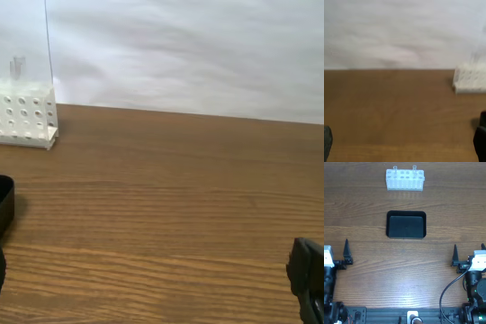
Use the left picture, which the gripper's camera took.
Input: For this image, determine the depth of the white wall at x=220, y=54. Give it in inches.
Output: ~22.7 inches
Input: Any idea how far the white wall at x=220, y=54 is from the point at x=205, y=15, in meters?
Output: ~0.077 meters
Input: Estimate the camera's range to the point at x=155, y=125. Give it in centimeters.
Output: ~57.2 centimeters
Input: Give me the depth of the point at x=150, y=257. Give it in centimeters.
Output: ~30.5 centimeters
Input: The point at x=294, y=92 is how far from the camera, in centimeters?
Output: ~61.7 centimeters
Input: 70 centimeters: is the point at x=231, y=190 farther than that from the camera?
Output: No
